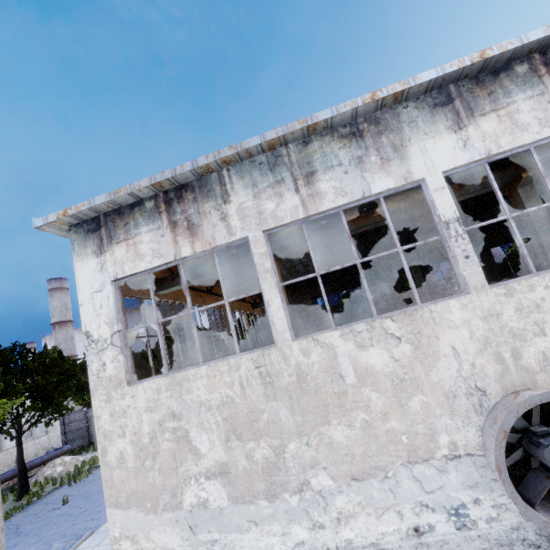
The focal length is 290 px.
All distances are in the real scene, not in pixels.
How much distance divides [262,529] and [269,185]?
7368 millimetres

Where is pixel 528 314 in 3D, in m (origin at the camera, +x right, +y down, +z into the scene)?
(4.84, 0.76, 5.48)

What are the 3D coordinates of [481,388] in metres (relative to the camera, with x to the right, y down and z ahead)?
(3.91, 2.16, 5.44)

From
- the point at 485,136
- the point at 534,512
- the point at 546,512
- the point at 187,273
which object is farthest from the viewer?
the point at 187,273

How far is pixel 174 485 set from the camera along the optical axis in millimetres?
6325

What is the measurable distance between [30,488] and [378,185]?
30.2 metres

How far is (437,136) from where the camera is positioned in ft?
21.0

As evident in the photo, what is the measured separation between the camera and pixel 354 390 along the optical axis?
590cm

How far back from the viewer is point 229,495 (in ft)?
19.9

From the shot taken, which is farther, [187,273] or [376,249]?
[376,249]

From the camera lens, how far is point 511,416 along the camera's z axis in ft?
15.4

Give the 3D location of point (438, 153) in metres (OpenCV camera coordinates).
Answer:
(3.54, -2.63, 6.33)

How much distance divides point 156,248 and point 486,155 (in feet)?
25.4

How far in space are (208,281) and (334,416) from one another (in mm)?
11127

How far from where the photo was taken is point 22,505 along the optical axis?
1711cm

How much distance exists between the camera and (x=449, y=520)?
5.20 m

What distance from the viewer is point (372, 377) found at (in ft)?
19.2

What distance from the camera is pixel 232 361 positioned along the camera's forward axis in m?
6.51

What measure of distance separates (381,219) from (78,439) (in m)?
37.0

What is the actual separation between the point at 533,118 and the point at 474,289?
3818 millimetres

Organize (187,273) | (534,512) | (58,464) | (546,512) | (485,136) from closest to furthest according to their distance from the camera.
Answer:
(534,512)
(546,512)
(485,136)
(187,273)
(58,464)

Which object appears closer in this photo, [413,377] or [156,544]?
[413,377]
